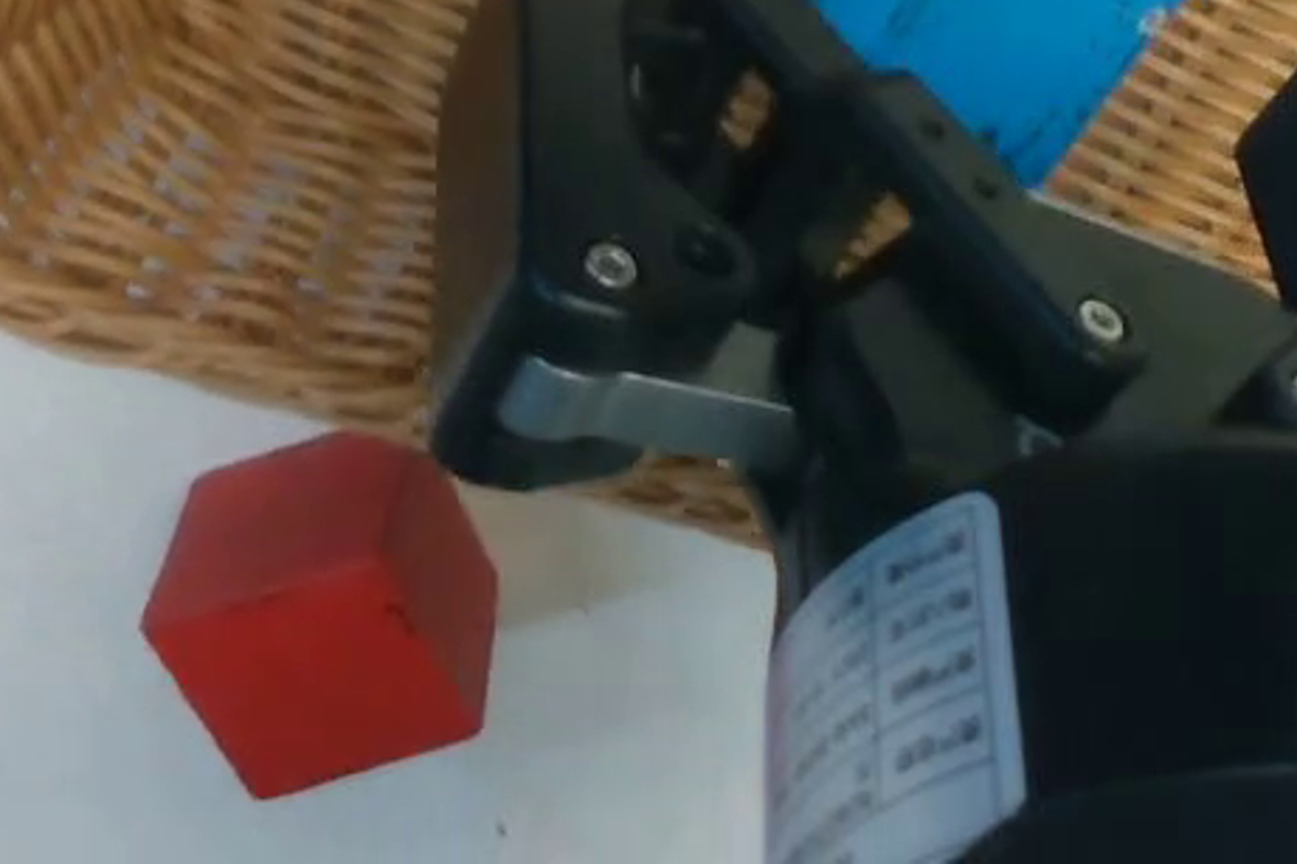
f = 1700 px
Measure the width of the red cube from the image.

70 millimeters

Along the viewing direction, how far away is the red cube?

326 millimeters

